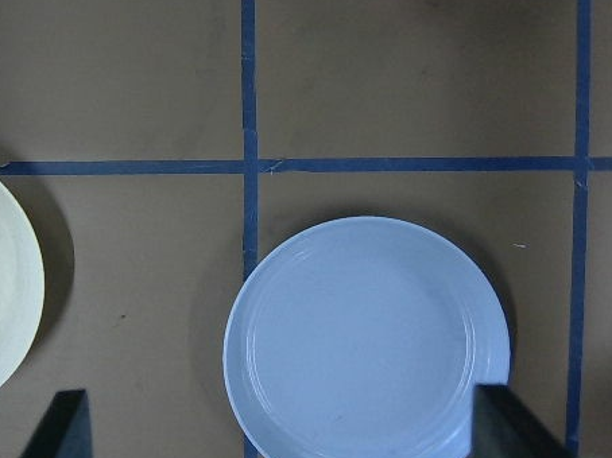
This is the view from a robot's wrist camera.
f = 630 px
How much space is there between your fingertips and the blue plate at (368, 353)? It measures 32.2cm.
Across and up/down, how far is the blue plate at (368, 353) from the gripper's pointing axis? It's 8.9cm to the right and 10.6cm down in the gripper's frame.
